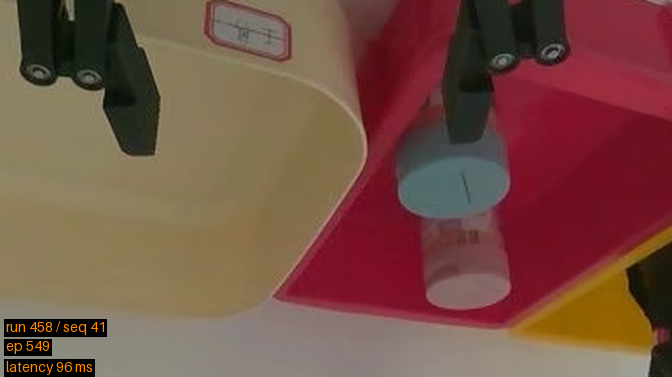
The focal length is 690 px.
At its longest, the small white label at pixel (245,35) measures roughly 3.2 centimeters.
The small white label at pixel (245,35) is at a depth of 24.2 centimeters.
